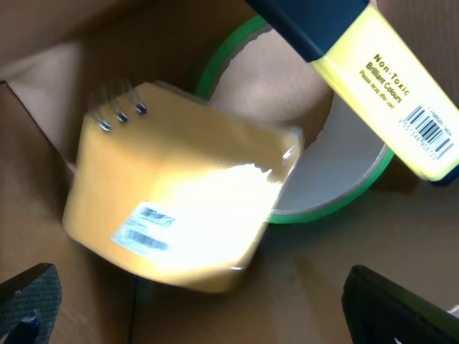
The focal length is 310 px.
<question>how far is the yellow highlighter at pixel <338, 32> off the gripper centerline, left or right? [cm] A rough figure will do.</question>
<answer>Looks like 4 centimeters right.</answer>
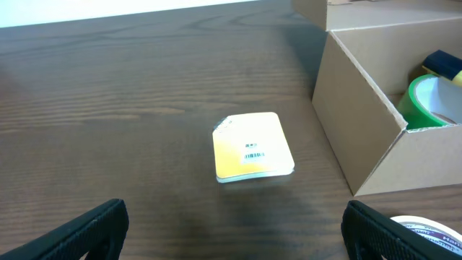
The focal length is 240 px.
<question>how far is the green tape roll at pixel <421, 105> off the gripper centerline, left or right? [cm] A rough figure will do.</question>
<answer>Looks like 18 centimeters right.</answer>
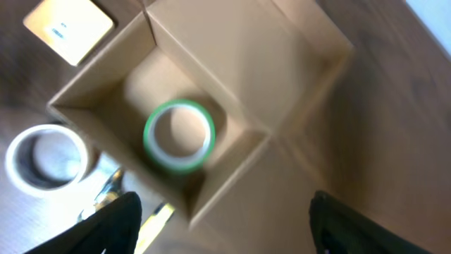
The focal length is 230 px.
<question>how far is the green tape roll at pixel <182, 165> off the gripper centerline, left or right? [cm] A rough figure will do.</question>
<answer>Looks like 6 centimeters left.</answer>
